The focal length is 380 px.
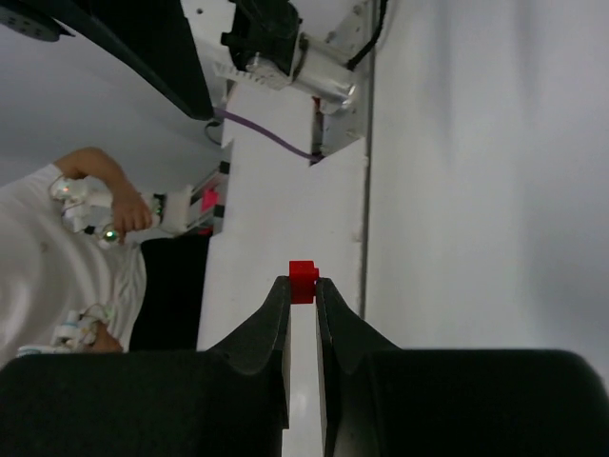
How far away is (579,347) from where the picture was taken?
226 millimetres

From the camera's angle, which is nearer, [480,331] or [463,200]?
[480,331]

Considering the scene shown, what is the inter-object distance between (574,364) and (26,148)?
1.880 meters

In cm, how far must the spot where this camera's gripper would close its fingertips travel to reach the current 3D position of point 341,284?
29.5

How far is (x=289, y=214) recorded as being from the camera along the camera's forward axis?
58.6 centimetres

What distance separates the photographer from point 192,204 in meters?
1.121

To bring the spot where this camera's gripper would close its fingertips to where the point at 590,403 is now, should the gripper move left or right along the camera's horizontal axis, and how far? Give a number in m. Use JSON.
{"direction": "right", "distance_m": 0.026}

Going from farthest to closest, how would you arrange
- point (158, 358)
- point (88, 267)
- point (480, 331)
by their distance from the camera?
point (88, 267), point (480, 331), point (158, 358)

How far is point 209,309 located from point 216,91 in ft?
2.170

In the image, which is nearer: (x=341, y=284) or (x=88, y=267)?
(x=341, y=284)

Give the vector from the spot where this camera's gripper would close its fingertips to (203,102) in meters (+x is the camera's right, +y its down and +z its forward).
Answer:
(-0.053, -0.090, 0.045)

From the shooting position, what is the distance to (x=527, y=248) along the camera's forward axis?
0.264 m

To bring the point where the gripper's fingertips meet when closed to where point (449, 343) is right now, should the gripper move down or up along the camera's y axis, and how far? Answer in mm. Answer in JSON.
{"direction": "down", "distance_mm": 69}

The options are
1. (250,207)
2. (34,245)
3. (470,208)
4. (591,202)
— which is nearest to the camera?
(591,202)

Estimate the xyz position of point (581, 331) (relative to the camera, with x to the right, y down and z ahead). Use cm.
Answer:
(16.5, 6.0, 22.6)

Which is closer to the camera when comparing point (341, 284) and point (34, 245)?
point (341, 284)

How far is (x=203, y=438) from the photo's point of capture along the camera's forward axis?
3.7cm

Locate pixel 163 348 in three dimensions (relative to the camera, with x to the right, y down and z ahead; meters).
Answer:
(-0.418, 0.326, 1.051)

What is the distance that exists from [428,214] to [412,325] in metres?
0.103

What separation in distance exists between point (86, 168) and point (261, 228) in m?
0.618

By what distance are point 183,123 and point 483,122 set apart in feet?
4.145

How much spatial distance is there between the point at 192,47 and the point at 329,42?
0.402 m

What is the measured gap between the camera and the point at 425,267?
342 millimetres

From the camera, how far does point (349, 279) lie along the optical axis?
42.9cm

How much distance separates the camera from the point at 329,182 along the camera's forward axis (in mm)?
498

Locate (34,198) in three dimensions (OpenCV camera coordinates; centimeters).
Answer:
(-76.5, -9.6, 102.4)

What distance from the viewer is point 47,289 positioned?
101.6 centimetres
